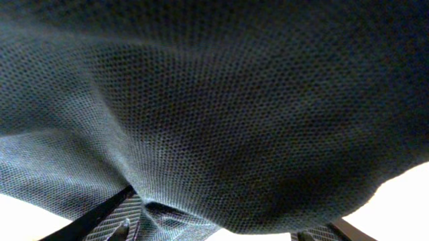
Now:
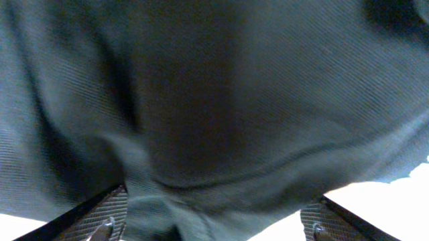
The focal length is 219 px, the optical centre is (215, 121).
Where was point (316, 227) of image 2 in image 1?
on the gripper
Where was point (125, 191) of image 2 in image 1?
on the gripper
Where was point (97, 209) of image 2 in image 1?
on the gripper
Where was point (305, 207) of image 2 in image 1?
on the gripper
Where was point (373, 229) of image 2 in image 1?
on the gripper
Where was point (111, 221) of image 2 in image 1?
on the gripper
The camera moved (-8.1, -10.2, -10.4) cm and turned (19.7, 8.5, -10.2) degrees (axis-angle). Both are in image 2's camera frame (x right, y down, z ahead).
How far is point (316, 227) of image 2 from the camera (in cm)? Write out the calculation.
Same point in image 1: it moves with the camera, so can't triangulate
Estimated depth ~ 8.2 cm
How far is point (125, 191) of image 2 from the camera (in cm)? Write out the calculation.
Same point in image 1: it moves with the camera, so can't triangulate
Estimated depth ~ 9.7 cm
